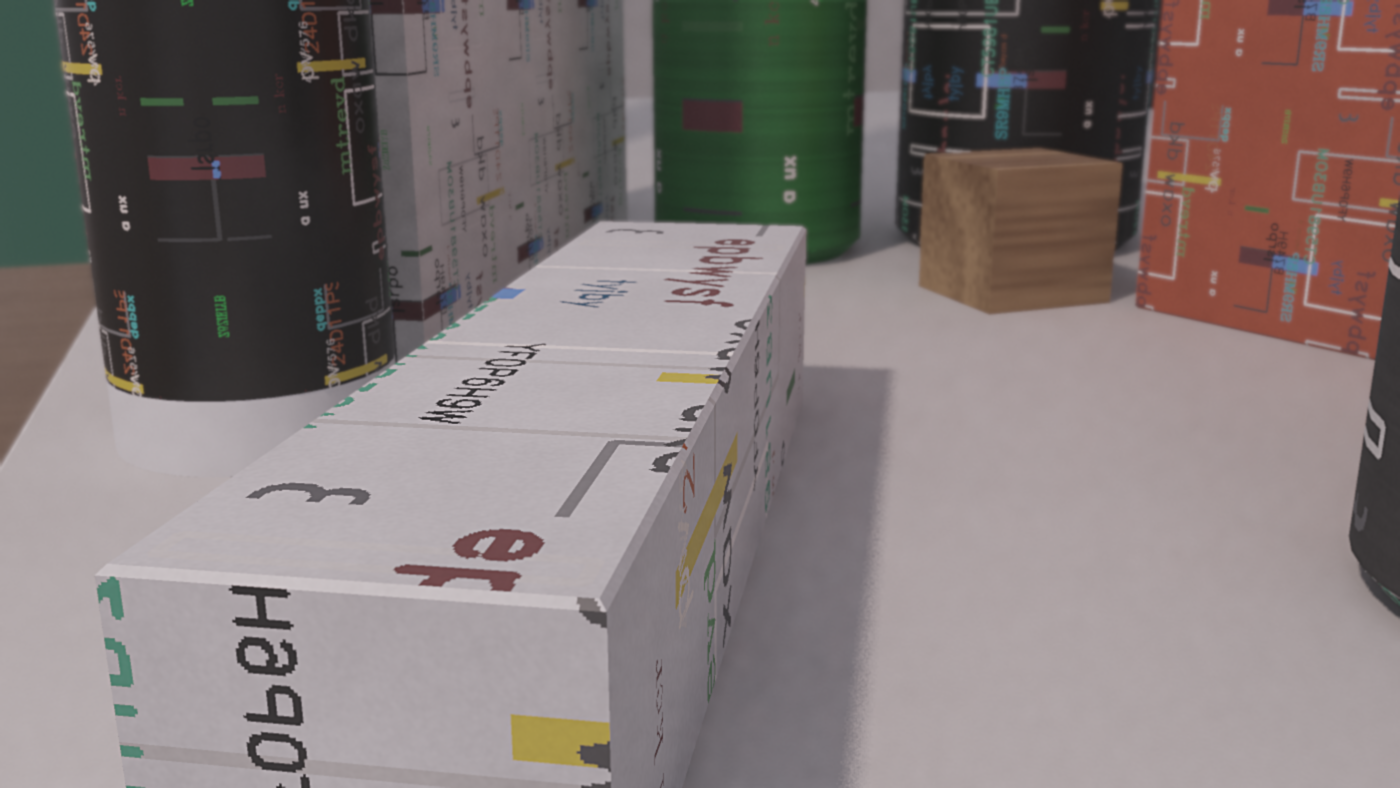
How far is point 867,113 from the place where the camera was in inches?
39.92

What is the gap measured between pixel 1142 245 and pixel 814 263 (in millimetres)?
113

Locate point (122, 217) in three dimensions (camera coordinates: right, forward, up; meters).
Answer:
(-0.105, 0.242, 0.032)

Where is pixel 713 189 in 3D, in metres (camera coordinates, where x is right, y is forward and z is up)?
(0.004, 0.436, 0.067)

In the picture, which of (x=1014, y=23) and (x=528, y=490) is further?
(x=1014, y=23)

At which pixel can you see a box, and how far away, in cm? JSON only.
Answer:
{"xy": [484, 541], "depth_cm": 12.2}

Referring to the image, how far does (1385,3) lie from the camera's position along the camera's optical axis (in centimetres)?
31.3

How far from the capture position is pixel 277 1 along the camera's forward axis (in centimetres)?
23.5

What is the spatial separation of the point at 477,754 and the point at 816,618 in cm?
8.8

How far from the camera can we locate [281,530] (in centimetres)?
12.4

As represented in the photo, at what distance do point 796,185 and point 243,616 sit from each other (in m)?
0.337

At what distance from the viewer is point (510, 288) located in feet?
0.742

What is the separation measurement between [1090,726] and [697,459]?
0.202 ft

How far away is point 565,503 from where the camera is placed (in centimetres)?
13.1

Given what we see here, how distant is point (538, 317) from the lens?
0.206 metres

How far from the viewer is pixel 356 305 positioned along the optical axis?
260 millimetres

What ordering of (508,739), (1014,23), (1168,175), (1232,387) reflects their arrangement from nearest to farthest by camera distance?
(508,739) < (1232,387) < (1168,175) < (1014,23)

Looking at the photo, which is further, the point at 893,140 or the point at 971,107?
the point at 893,140
